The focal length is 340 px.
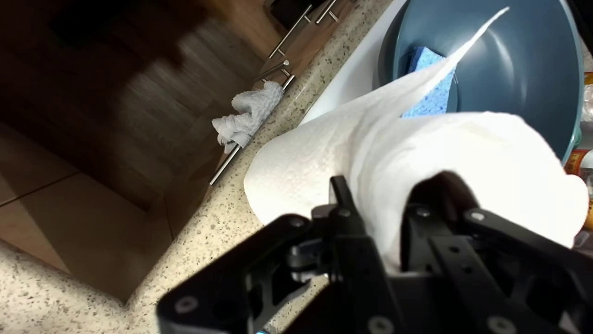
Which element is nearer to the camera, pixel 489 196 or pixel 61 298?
pixel 489 196

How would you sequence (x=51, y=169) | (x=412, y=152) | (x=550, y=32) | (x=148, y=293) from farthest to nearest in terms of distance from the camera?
1. (x=51, y=169)
2. (x=550, y=32)
3. (x=148, y=293)
4. (x=412, y=152)

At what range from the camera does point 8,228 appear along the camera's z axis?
1.381 feet

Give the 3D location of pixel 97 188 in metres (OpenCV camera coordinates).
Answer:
(-0.545, 0.057, 0.923)

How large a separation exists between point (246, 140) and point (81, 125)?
0.821 m

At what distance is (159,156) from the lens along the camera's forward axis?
1140mm

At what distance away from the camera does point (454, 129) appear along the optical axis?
0.491 ft

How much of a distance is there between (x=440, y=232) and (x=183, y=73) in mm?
1176

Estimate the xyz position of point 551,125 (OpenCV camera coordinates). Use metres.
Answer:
(0.332, -0.055, 0.447)

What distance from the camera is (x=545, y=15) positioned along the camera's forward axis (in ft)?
1.384

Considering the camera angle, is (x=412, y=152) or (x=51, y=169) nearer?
(x=412, y=152)

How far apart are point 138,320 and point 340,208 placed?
344mm

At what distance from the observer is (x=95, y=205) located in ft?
2.493

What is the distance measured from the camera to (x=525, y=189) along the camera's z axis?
14.9cm

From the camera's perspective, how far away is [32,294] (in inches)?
13.26

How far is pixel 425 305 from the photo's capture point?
0.086 meters

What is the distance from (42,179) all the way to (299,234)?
0.773m

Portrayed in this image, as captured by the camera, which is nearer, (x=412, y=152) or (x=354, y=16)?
(x=412, y=152)

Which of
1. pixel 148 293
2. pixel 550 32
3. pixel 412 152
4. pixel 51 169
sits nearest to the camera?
pixel 412 152

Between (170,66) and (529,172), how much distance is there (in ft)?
3.833

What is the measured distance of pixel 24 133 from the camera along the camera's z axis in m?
0.978

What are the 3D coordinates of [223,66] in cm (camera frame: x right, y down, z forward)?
(-26.4, -35.7, 120.2)

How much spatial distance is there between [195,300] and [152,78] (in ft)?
3.842
